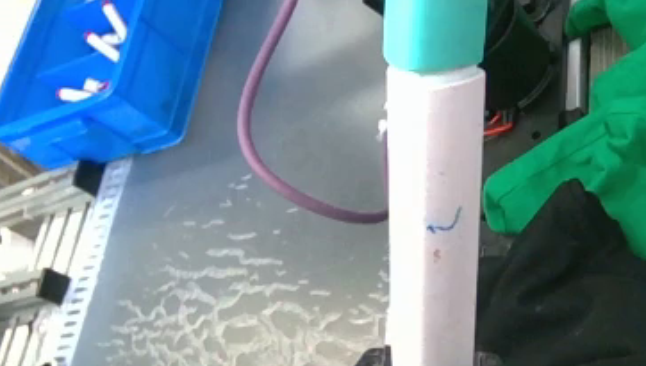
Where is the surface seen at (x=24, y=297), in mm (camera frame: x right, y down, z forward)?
(-270, 107, 751)

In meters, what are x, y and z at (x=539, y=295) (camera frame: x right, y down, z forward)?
(0.101, 0.052, 0.348)

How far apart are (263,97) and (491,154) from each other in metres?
0.270

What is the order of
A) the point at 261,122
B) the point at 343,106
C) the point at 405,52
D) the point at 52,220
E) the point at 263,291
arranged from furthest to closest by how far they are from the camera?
the point at 52,220 > the point at 261,122 > the point at 343,106 > the point at 263,291 > the point at 405,52

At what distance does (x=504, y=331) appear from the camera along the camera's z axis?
0.353 meters

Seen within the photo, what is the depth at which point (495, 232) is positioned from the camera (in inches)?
18.14

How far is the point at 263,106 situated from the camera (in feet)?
2.282

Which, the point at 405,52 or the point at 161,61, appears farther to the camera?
the point at 161,61

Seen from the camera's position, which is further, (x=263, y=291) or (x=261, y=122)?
(x=261, y=122)

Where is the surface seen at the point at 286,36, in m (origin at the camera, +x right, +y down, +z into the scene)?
(-0.029, -0.129, 0.722)

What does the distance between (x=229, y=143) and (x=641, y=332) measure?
460 mm

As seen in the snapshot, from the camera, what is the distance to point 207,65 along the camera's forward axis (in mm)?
785

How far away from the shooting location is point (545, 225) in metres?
0.358

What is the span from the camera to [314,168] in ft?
2.000

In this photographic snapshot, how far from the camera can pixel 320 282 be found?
0.545 m

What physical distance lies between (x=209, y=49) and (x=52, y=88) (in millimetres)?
169

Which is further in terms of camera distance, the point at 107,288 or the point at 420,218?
the point at 107,288

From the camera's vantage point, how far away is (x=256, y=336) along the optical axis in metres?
0.561

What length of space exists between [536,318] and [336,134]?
301 mm

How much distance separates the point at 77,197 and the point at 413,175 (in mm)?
744

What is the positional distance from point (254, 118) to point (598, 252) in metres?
0.399

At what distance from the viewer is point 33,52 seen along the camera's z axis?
0.859m

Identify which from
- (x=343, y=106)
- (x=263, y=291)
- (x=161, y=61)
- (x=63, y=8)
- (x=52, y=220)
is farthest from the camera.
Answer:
(x=63, y=8)
